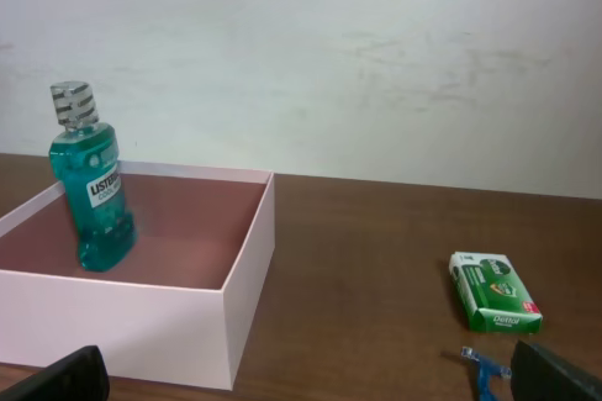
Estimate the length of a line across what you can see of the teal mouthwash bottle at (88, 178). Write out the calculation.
Actual size ≈ 17.4 cm
Edges: (68, 82), (108, 268)
Size in the image = √((108 − 68)² + (268 − 82)²) = 190 px
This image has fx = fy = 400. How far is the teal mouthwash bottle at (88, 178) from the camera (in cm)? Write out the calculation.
Distance = focal length × actual size ÷ size in the image = 400 × 17.4 ÷ 190 = 36.6 cm
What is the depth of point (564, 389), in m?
0.07
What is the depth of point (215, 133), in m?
0.62
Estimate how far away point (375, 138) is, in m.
0.59
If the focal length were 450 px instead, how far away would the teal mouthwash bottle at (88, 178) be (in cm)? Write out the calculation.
Distance = focal length × actual size ÷ size in the image = 450 × 17.4 ÷ 190 = 41.2 cm
